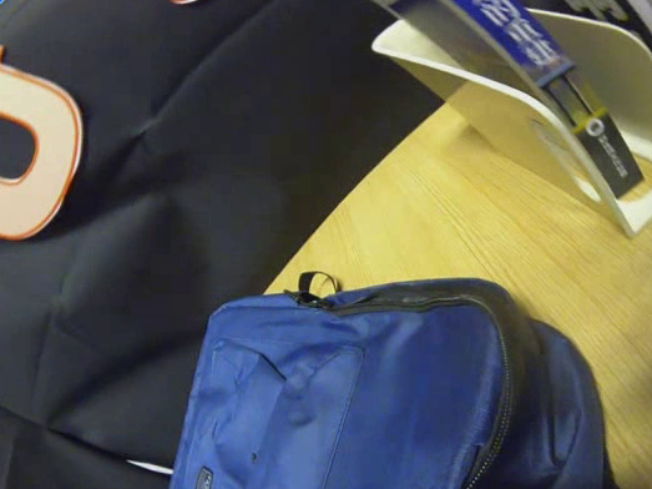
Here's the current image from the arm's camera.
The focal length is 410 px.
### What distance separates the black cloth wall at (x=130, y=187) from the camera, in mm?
528

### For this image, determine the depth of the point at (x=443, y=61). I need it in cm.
35.4

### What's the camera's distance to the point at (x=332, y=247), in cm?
58.4

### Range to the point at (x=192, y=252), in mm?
629

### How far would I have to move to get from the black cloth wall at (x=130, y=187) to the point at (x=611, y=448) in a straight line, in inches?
24.7

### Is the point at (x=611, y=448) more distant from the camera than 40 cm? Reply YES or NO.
NO

